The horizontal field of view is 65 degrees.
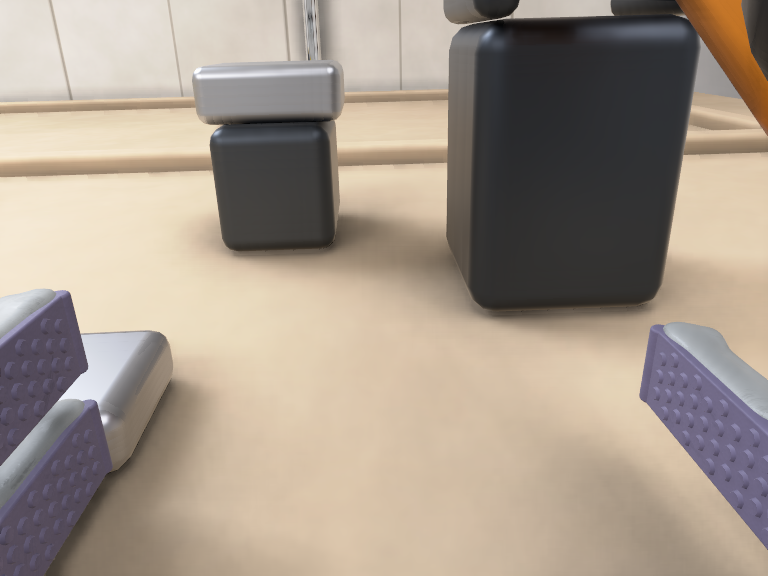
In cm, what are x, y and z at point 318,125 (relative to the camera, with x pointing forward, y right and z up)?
(27.6, -3.0, 7.5)

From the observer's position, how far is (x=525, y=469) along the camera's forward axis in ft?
0.47

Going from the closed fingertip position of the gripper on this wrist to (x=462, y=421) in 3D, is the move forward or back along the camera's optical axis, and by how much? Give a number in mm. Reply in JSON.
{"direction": "forward", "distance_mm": 29}

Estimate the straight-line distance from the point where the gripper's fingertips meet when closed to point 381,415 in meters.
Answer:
0.04

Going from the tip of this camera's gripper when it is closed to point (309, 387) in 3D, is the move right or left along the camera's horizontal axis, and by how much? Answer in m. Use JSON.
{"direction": "left", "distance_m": 0.019}

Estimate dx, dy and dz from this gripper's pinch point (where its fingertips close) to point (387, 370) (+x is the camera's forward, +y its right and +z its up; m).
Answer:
(0.055, 0.004, -0.007)

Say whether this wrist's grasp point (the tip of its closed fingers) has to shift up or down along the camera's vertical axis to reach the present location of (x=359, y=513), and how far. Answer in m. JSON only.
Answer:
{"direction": "down", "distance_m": 0.031}

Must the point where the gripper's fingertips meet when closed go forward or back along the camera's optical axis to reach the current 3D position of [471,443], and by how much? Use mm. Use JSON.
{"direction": "forward", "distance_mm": 20}

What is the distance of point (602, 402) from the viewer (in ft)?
0.55

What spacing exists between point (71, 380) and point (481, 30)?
0.16 meters

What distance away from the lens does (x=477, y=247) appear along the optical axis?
210mm

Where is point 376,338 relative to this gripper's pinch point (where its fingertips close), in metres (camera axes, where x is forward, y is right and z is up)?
(0.075, 0.000, 0.001)

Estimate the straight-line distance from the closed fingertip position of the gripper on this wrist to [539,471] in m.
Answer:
0.05

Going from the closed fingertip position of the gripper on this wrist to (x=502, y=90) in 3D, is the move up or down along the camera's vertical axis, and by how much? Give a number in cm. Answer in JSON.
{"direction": "up", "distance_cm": 8.0}

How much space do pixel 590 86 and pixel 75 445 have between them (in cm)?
17.1

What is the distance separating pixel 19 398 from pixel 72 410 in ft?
0.08

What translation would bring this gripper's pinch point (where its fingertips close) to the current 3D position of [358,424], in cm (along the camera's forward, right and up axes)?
(2.9, -0.4, -1.8)

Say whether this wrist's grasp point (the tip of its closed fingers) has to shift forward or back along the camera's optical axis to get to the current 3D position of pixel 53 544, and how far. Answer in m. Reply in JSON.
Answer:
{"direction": "back", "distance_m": 0.019}

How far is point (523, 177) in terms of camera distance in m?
0.20

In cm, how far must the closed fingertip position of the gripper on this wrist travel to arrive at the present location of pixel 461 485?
3.4
